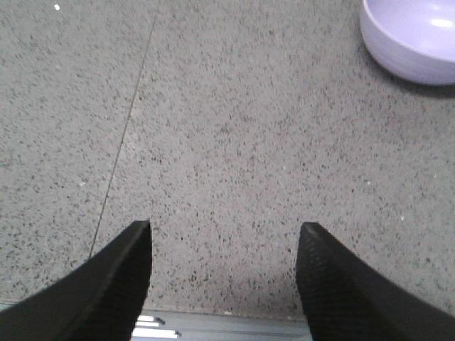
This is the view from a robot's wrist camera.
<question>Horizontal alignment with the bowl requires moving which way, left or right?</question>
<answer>Right.</answer>
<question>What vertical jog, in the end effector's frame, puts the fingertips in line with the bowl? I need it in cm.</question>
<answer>Up 6.0 cm.</answer>
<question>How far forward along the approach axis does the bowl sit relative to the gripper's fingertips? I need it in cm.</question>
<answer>26.9 cm.</answer>
